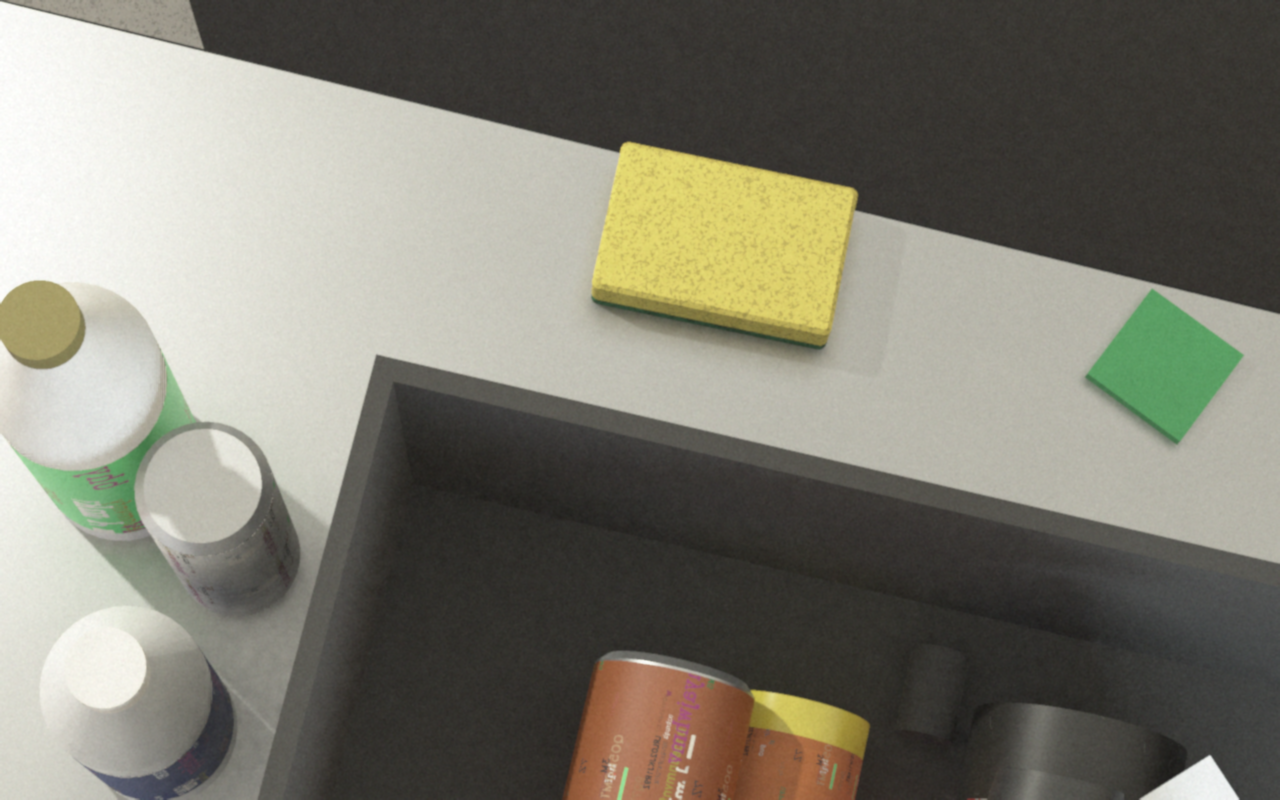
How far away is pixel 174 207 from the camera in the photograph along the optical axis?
3.998ft

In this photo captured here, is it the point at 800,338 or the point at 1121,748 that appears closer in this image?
the point at 1121,748

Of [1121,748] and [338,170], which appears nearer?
[1121,748]

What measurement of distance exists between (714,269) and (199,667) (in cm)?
29.3

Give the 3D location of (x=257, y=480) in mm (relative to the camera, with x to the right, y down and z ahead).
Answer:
(-147, 31, 1050)

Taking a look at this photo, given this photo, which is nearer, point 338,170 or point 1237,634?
point 1237,634

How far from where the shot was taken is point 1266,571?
1018mm

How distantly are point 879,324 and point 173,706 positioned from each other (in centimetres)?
36.7

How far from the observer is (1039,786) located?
0.99 m

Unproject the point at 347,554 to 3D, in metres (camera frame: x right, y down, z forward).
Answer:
(-0.108, 0.057, 1.008)

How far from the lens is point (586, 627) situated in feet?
3.85

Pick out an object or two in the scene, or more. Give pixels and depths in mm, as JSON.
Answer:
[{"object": "can", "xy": [218, 517], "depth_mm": 1046}, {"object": "bottle", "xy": [138, 704], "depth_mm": 1024}]

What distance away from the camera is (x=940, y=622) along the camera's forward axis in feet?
3.87

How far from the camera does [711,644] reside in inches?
46.17

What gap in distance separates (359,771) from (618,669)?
142mm

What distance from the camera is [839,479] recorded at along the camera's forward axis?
1.02 m

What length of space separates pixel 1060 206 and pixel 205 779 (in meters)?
0.97

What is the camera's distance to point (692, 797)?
1.06 meters
